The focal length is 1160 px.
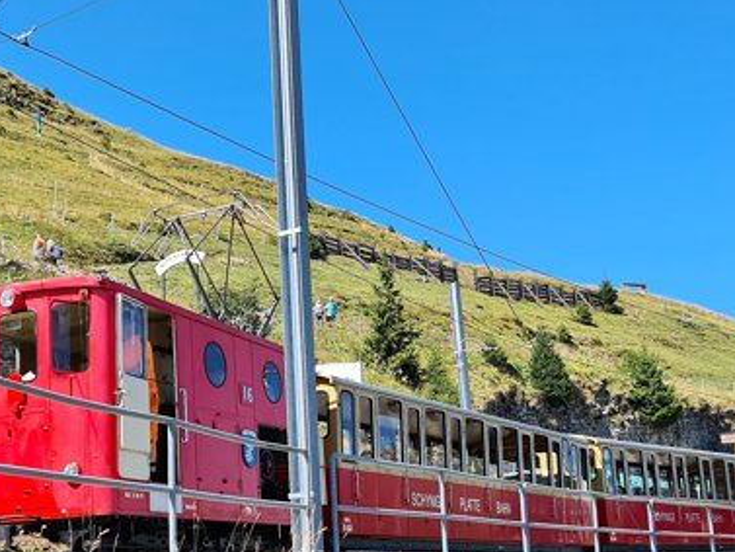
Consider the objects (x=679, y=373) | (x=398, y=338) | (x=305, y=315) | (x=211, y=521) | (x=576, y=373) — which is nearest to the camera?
(x=305, y=315)

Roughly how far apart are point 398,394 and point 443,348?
1437 inches

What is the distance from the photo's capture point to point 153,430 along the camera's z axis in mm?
11490

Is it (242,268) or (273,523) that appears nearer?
(273,523)

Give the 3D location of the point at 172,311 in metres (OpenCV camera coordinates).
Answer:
(-2.05, 0.36, 12.11)

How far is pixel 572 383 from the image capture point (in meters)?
54.0

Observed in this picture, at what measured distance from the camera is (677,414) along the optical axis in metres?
57.0

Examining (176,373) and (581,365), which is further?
(581,365)

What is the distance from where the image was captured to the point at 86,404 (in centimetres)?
650

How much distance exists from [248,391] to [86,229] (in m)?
42.0

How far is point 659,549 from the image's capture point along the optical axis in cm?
2316

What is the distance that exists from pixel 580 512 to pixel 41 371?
11785mm

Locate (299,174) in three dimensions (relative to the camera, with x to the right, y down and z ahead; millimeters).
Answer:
(-602, -875, 10206)

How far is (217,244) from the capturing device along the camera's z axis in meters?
48.4

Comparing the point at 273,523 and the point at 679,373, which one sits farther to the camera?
the point at 679,373

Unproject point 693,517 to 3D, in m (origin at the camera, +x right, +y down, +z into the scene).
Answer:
(6.54, 4.91, 23.97)

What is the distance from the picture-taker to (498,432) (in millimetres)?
18085

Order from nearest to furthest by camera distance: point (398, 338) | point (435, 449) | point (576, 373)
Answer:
point (435, 449) < point (398, 338) < point (576, 373)

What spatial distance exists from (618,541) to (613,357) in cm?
4649

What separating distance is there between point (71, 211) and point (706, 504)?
1718 inches

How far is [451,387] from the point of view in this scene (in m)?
44.7

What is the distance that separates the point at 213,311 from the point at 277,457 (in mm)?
2041

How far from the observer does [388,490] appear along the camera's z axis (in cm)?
1504
